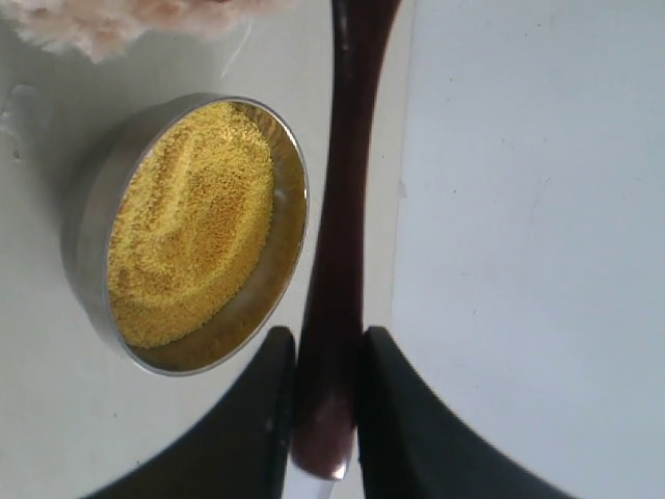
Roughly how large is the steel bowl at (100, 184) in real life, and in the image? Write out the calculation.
Real size: about 13.2 cm
Opposite edges: (108, 342), (265, 105)
Size in pixels = sqrt((265 - 108)^2 + (342 - 105)^2) = 284 px
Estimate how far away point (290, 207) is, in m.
0.311
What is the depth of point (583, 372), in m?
0.541
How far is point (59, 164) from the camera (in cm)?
23.9
